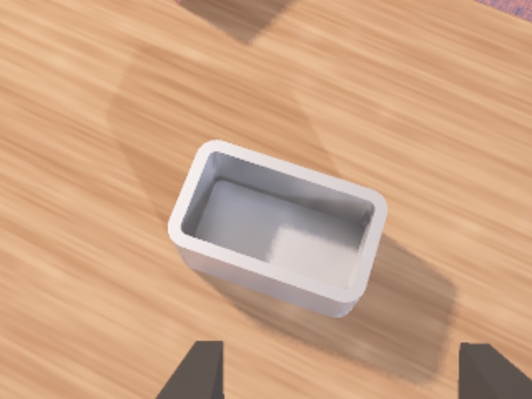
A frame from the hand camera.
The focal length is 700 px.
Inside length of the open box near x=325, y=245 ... 66 millimeters
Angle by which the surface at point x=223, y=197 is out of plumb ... 90°
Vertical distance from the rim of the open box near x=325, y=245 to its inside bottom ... 35 millimeters
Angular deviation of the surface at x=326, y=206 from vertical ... 1°
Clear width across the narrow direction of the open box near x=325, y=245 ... 35 millimeters
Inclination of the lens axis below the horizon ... 73°
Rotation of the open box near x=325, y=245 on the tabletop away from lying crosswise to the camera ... 19°
